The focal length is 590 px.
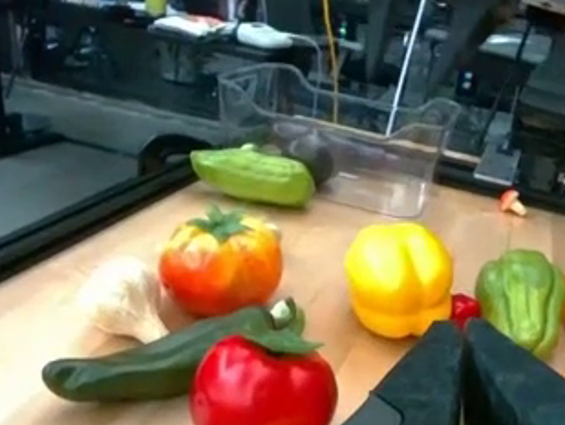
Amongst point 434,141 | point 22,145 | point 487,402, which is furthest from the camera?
point 22,145

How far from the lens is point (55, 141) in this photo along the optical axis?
341.4cm

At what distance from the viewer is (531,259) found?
43.8 centimetres

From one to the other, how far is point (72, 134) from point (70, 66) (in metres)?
0.624

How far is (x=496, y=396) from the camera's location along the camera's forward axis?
0.230 ft

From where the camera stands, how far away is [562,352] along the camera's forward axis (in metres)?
0.413

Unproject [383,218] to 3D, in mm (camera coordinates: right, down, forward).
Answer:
(109, 7, 629)

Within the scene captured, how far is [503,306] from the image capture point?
1.321 feet

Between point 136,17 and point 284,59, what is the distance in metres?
0.555

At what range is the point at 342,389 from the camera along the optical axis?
1.201ft

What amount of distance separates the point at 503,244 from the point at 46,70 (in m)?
3.877

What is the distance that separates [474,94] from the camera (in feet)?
3.876

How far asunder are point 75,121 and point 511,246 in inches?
137.27

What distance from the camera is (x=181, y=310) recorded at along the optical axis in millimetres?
422

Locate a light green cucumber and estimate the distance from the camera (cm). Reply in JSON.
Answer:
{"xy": [253, 176], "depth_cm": 61.0}

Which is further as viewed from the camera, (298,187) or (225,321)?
(298,187)

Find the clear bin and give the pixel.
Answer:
(353, 138)

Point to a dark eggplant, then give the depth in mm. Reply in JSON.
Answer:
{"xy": [302, 145], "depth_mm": 644}

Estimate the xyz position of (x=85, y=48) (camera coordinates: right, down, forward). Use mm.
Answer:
(-1149, -977, 3913)

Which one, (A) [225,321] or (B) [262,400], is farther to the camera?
(A) [225,321]
